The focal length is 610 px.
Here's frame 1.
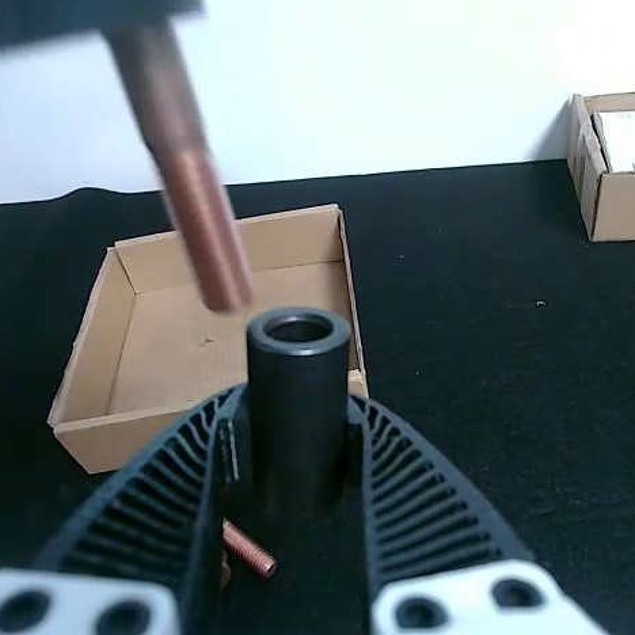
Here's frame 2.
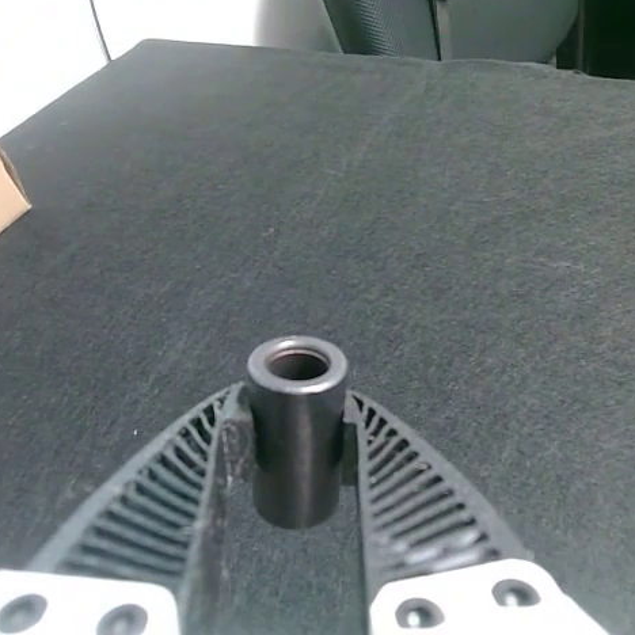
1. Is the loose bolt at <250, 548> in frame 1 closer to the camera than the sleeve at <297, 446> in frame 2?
no
